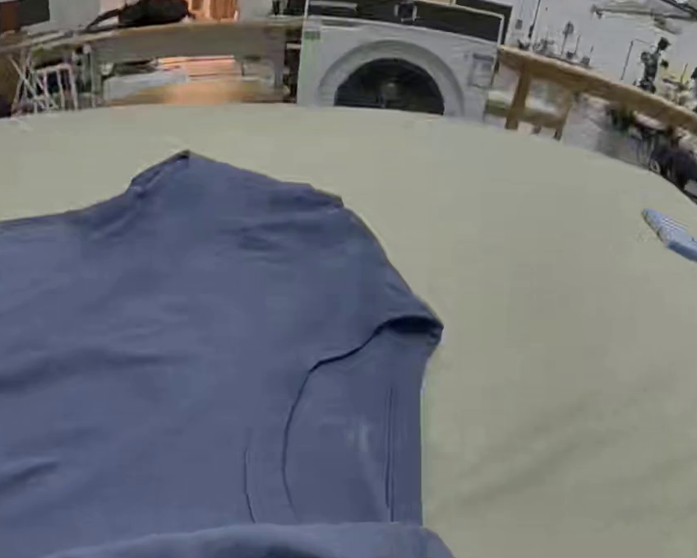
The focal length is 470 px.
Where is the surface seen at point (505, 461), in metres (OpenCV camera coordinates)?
(0.080, 0.091, 0.215)

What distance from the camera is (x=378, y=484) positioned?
195 mm

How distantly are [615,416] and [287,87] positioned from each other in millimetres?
1722

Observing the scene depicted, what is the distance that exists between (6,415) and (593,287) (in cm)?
45.6

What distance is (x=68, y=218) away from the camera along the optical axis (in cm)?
39.4

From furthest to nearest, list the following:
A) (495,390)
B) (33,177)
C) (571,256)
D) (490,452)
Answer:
(33,177) → (571,256) → (495,390) → (490,452)

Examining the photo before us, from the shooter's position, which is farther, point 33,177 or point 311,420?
point 33,177

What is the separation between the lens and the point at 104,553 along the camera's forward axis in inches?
4.76

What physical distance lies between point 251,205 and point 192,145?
1.053 feet

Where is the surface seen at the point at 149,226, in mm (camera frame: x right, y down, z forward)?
(-163, -49, 369)

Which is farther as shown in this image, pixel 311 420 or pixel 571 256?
pixel 571 256

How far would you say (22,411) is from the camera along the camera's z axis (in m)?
0.215

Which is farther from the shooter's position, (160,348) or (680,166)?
(680,166)

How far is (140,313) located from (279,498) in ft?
0.551

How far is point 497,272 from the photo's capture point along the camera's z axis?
1.261ft

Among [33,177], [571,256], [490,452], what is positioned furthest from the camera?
[33,177]

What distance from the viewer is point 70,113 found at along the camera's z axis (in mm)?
947

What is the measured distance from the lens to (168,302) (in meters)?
0.303

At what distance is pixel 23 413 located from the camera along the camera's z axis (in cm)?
21.4

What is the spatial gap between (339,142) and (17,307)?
51.0 centimetres

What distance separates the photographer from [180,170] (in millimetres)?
402

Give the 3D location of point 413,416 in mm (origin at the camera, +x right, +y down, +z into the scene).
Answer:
(34, 70, 231)

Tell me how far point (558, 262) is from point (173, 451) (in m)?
0.381
